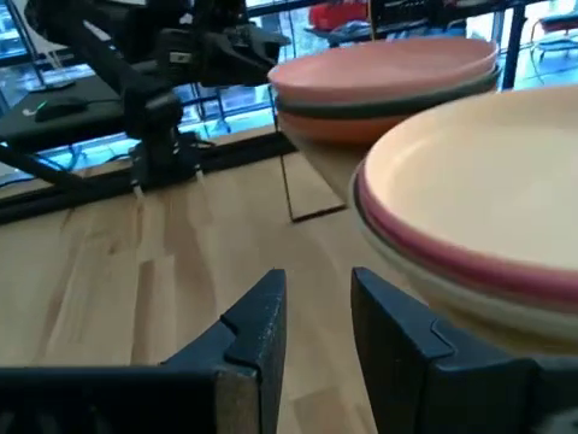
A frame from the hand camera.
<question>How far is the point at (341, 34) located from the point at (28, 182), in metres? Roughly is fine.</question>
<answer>2.66</answer>
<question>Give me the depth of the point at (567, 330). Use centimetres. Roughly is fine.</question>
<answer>13</answer>
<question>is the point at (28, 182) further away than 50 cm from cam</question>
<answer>yes</answer>
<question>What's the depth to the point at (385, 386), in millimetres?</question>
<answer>79</answer>
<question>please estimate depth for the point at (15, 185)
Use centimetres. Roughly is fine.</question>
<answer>76</answer>
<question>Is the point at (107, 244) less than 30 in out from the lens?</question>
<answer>yes</answer>
